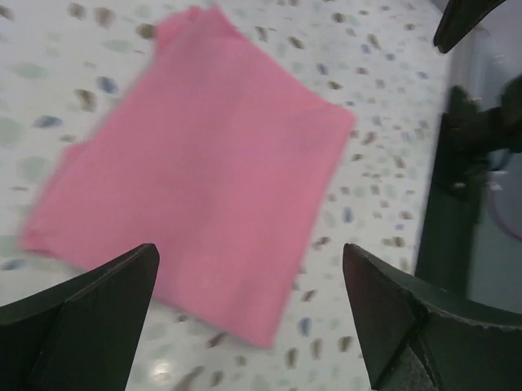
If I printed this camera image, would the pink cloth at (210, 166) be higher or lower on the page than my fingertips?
Higher.
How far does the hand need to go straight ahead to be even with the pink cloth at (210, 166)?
14.3 cm.
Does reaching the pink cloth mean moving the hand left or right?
Left.
